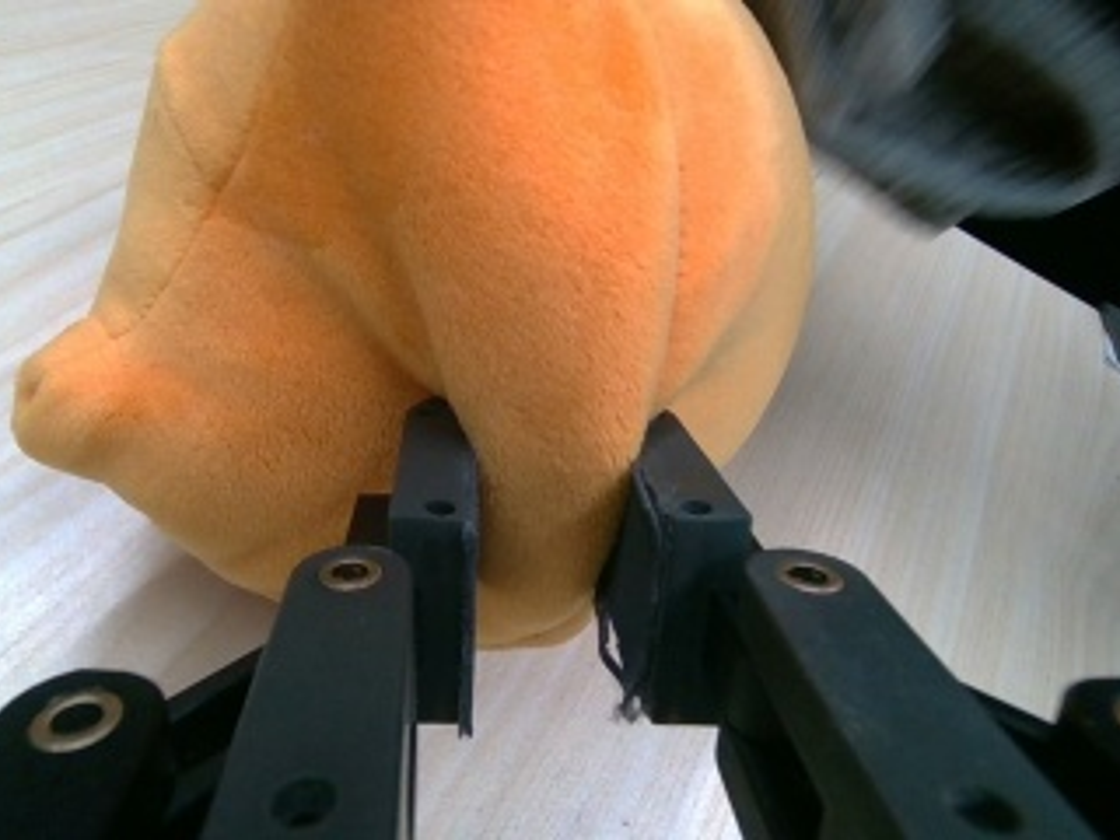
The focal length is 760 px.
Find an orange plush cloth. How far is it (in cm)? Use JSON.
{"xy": [467, 208], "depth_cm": 8.0}
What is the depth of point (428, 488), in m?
0.081
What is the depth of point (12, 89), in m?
0.235
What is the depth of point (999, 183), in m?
0.166
